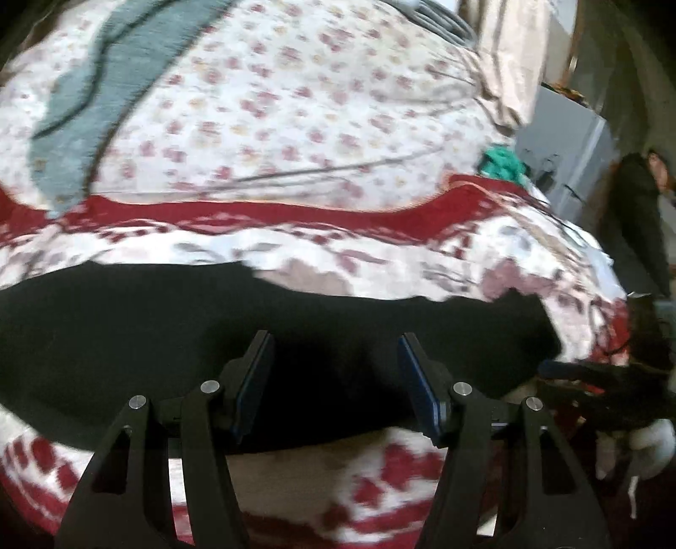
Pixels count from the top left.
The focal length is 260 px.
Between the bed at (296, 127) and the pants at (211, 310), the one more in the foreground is the pants.
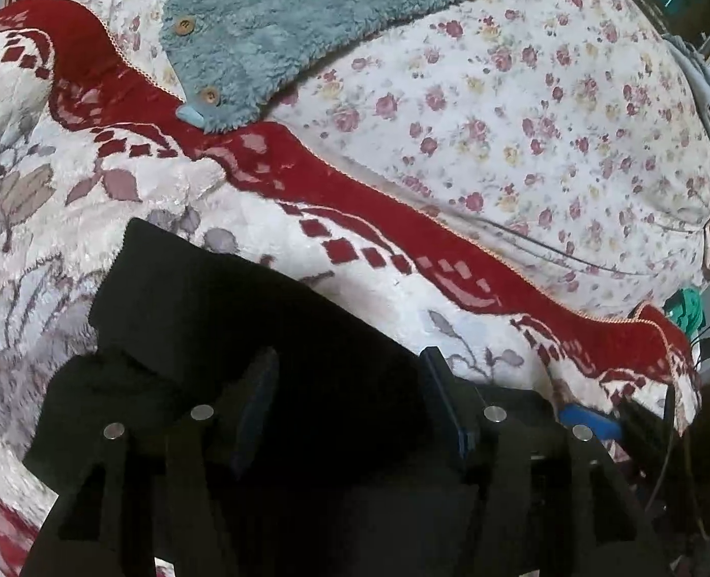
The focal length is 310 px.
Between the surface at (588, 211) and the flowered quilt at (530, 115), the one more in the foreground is the flowered quilt at (530, 115).
